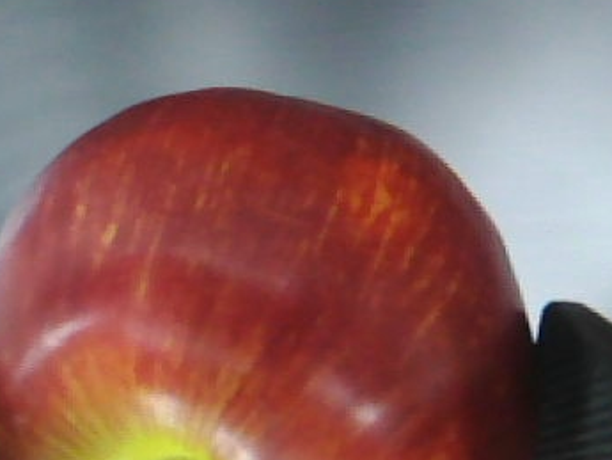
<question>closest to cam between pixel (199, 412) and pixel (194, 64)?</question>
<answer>pixel (199, 412)</answer>
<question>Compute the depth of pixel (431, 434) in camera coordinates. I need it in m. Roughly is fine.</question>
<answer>0.10</answer>
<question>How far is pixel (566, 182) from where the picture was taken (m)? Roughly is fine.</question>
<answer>0.26</answer>
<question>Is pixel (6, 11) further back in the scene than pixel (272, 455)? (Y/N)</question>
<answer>Y</answer>
